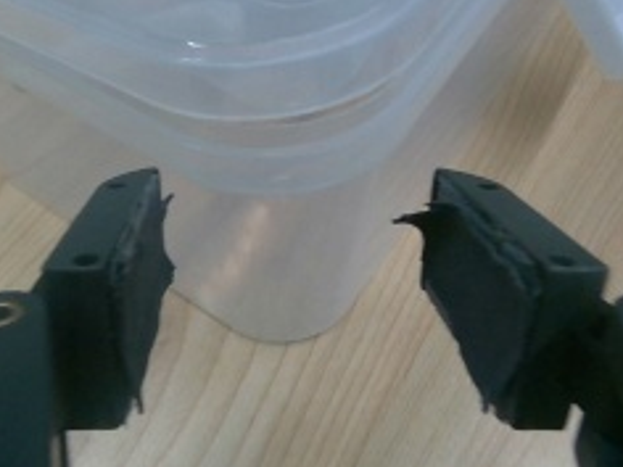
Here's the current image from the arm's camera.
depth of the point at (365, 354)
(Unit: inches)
It's roughly 8 in from the lens.
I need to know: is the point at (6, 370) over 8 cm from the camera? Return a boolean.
false
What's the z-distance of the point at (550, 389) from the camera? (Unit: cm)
Estimated at 8 cm.
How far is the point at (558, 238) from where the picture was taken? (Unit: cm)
Somewhere near 9 cm.
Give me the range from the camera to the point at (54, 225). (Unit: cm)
Roughly 22 cm.
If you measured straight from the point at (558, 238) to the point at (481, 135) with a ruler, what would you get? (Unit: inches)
Around 7 in, point to point.
